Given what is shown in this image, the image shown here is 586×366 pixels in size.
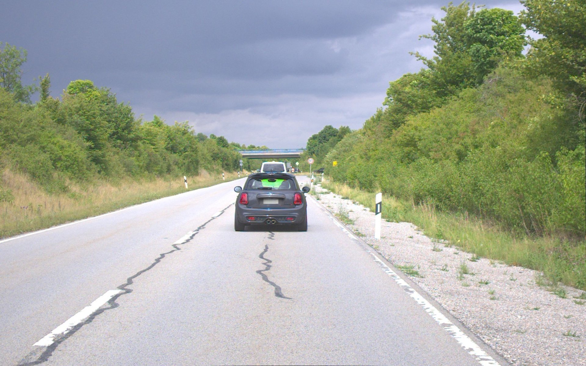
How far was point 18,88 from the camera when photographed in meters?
52.5

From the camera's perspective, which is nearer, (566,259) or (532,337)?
(532,337)

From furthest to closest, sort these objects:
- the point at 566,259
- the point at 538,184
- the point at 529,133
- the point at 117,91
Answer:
the point at 117,91 > the point at 529,133 > the point at 538,184 > the point at 566,259

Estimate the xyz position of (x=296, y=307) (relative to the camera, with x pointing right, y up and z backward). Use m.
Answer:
(0.06, -1.39, -11.42)

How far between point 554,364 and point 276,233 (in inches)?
628

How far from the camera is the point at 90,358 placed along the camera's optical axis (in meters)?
8.45

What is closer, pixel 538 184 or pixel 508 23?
pixel 538 184

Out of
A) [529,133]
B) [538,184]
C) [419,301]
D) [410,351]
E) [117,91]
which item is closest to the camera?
[410,351]

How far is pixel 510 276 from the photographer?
17305 mm

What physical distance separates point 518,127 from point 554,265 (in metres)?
18.1

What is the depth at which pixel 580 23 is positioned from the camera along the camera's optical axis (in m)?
23.7

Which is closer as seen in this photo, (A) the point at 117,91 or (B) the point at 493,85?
(B) the point at 493,85

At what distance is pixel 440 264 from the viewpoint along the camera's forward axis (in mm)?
17997

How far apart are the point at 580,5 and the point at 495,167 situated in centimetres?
699

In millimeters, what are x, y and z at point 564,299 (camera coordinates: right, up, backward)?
(3655, -1598, -13970)

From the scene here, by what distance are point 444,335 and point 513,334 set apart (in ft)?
2.69

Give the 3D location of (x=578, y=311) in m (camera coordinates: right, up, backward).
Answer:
(3.41, -1.56, -12.40)

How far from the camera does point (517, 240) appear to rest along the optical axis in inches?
873

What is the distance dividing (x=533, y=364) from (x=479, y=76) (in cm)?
5100

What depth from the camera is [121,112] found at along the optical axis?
241 feet

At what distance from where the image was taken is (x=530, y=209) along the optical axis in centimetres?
2320

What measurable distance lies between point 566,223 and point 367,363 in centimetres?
1373

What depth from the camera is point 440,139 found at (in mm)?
44131
